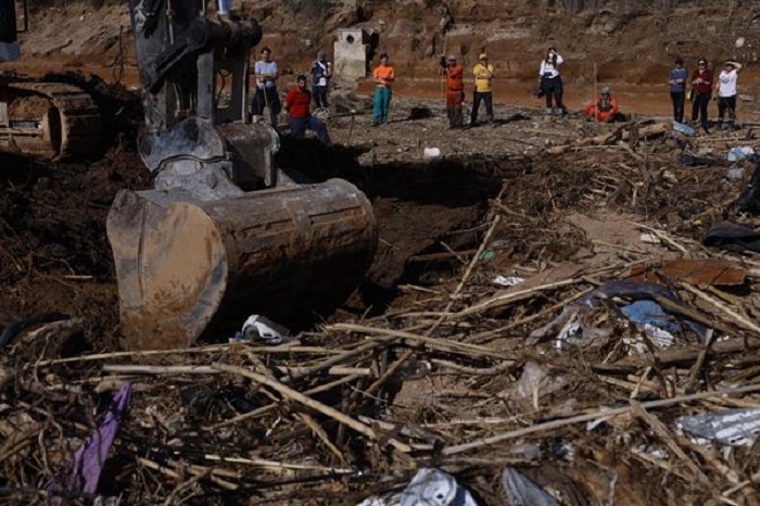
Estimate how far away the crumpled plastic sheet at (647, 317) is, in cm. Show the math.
Edges: (620, 308), (680, 325)
True span ~ 34.6 cm
Apparent span = sqrt((680 - 620)**2 + (325 - 308)**2) = 62 px
Focal length ~ 990 px
Depth = focal length * true span / apparent span = 990 * 34.6 / 62 = 552.5 cm
